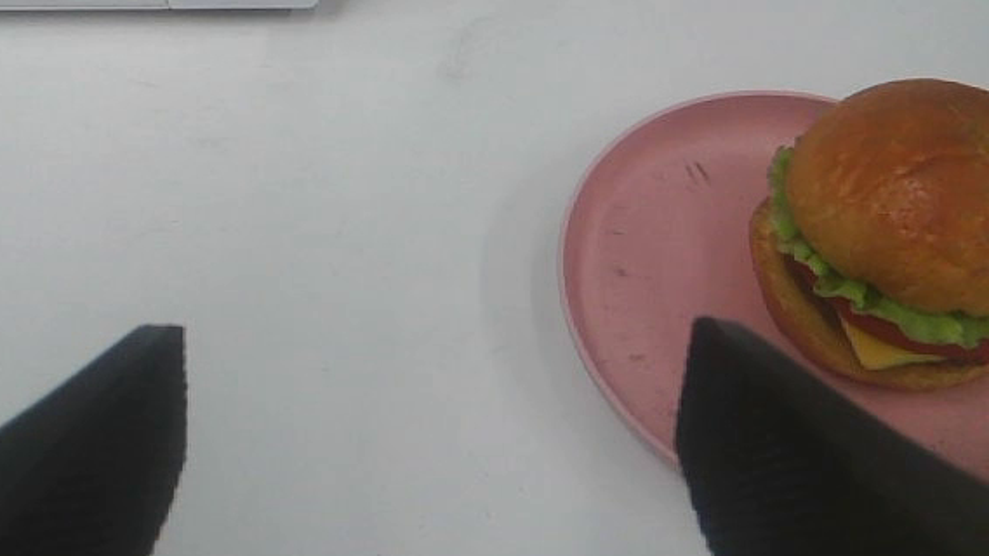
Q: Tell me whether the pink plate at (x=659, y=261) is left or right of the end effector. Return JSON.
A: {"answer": "right"}
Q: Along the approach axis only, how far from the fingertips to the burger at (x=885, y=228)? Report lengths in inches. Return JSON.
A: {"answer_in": 7.3}
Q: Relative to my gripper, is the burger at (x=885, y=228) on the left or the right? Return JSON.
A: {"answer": "right"}
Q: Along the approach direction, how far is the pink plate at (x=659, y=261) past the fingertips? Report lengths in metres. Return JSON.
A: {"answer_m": 0.255}
